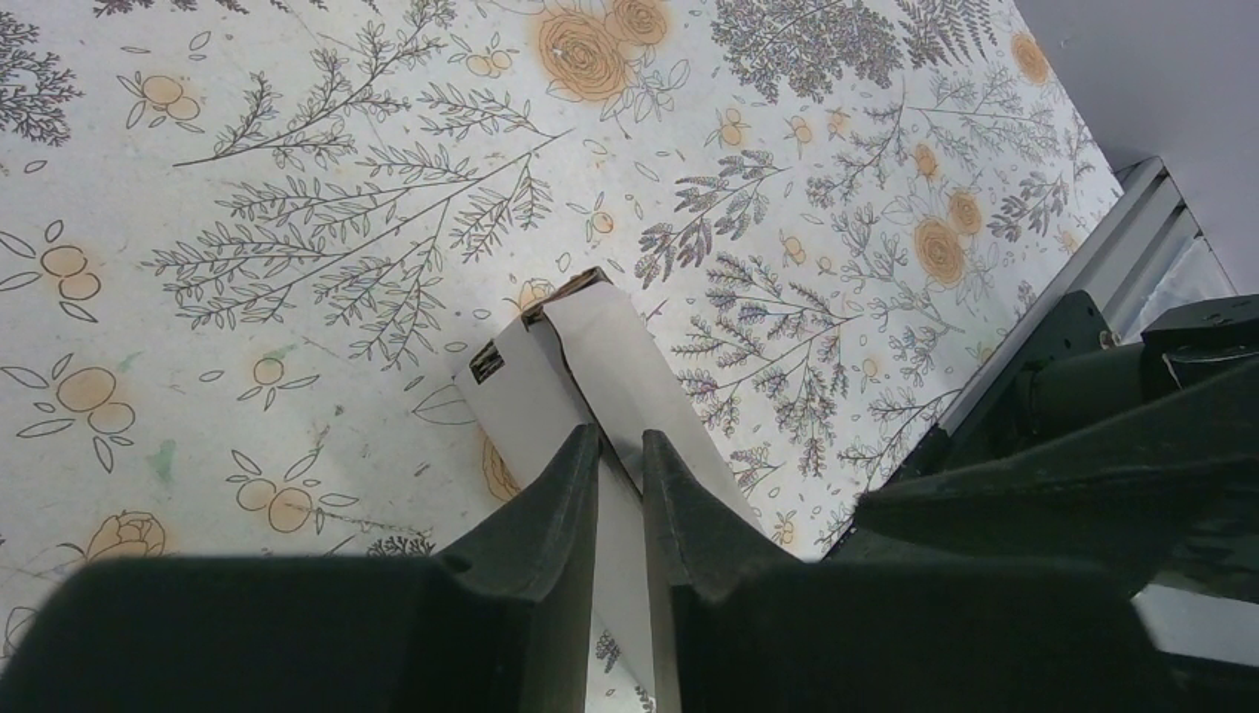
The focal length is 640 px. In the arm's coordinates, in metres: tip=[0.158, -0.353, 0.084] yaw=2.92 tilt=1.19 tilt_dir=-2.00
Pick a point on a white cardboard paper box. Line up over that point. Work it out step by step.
White cardboard paper box: pixel (570, 370)
Going straight down, the gripper lands at: (623, 443)
Offset right in the picture ≈ -0.014 m
Offset up in the picture ≈ 0.016 m
Picture right, in the arm's axes = (cos(yaw), sin(yaw)) = (cos(2.92), sin(2.92)) = (-0.976, 0.220)
Picture up, in the arm's axes = (-sin(yaw), cos(yaw)) = (-0.220, -0.976)
Move = offset right × picture right + offset up × picture up = -0.014 × (-0.976, 0.220) + 0.016 × (-0.220, -0.976) = (0.010, -0.019) m
New position = tip + move = (0.158, -0.353) + (0.010, -0.019) = (0.168, -0.372) m
Distance to move = √(0.010² + (-0.019)²) = 0.021 m
Lined up to begin with (within 0.02 m)? 0.021 ≥ 0.02, so no
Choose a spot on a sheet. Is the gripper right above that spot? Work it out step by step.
Sheet: pixel (316, 177)
Going straight down, the gripper lands at: (623, 443)
Offset right in the picture ≈ -0.074 m
Offset up in the picture ≈ 0.094 m
Picture right, in the arm's axes = (cos(yaw), sin(yaw)) = (cos(2.92), sin(2.92)) = (-0.976, 0.220)
Picture up, in the arm's axes = (-sin(yaw), cos(yaw)) = (-0.220, -0.976)
Move = offset right × picture right + offset up × picture up = -0.074 × (-0.976, 0.220) + 0.094 × (-0.220, -0.976) = (0.052, -0.108) m
New position = tip + move = (0.158, -0.353) + (0.052, -0.108) = (0.210, -0.461) m
Distance to move = √(0.052² + (-0.108)²) = 0.120 m
Lined up (within 0.02 m)? 0.120 ≥ 0.02, so no
